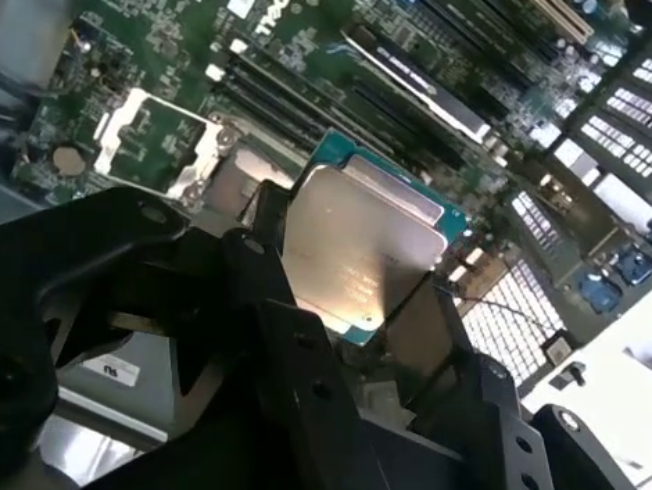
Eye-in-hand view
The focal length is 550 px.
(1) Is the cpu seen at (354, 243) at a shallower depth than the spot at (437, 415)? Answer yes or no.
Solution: No
